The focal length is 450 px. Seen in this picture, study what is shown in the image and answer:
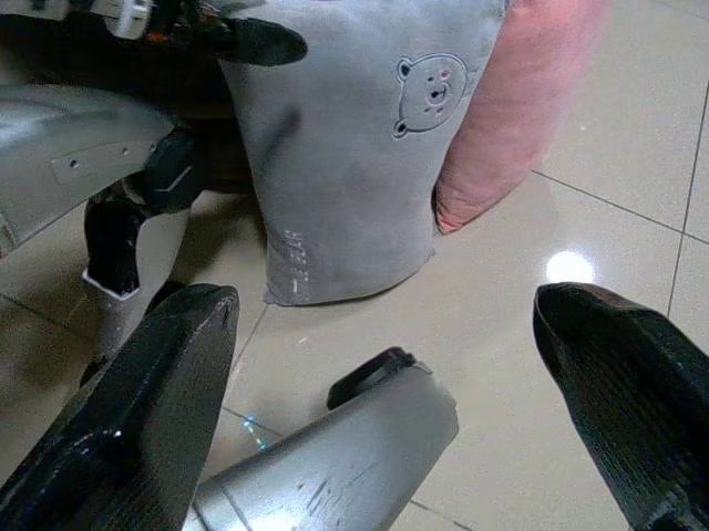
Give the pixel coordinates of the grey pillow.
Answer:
[356, 155]

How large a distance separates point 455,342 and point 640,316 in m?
0.575

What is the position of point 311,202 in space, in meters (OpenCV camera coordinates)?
(-0.041, -0.058, 0.443)

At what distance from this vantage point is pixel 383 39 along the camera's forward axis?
13.70 inches

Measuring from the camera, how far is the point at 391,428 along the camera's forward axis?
0.778 ft

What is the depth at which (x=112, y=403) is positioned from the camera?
60 millimetres

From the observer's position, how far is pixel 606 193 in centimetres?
74.6

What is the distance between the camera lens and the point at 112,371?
65 mm

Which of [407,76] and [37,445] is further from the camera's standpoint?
[407,76]

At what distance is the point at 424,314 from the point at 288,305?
0.194 meters

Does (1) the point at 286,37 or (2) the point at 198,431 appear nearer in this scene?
(2) the point at 198,431

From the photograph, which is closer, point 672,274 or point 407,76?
point 407,76

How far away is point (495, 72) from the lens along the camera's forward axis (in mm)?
463

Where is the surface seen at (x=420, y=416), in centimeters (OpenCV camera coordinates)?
(4.0, 9.2, 26.7)

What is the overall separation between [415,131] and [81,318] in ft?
1.709

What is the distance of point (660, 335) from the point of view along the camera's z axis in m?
0.070

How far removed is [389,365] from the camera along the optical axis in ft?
1.089

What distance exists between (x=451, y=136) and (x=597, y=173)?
1.419 ft
